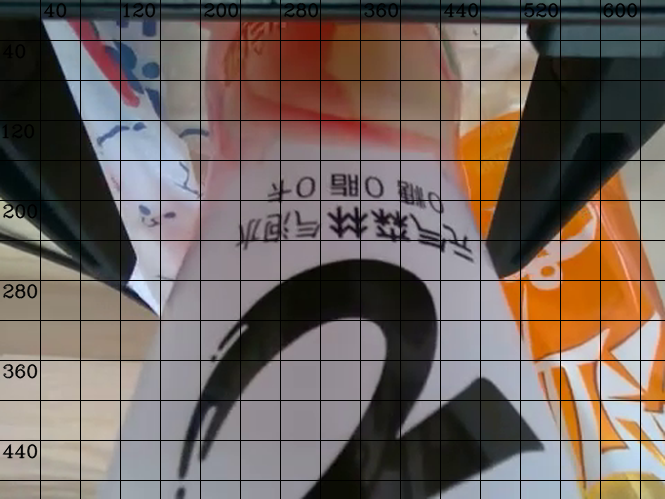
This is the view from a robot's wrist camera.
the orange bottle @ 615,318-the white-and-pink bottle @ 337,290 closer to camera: The white-and-pink bottle.
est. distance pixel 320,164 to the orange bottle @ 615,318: 0.091m.
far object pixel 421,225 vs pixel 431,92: Pixel 431,92.
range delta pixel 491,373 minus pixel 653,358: -0.055m.
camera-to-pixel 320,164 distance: 0.072m.
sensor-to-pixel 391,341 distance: 0.053m.
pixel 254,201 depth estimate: 0.071m.
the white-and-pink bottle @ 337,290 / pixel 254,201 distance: 0.023m.
